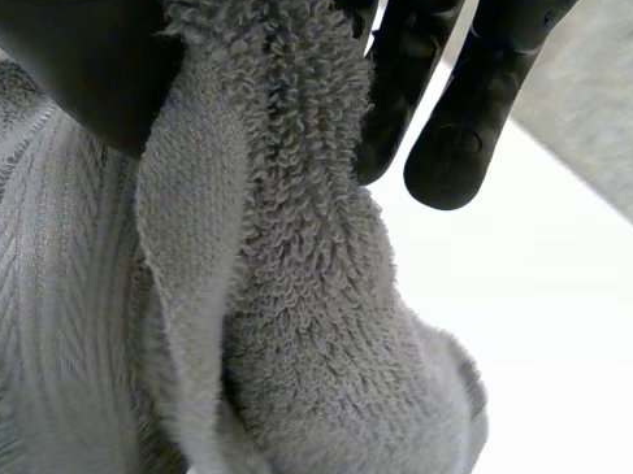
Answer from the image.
Q: Judging from the image, how far is the spot at <580, 321> from the spot at <621, 34>? Use inches.
A: 13.1 inches
Q: Judging from the image, how far is the spot at <559, 152> from the spot at <523, 179>? Use inches.
A: 4.8 inches
Q: Judging from the image, how far is the spot at <580, 172> from the spot at <542, 85>? Use inches.
A: 4.4 inches
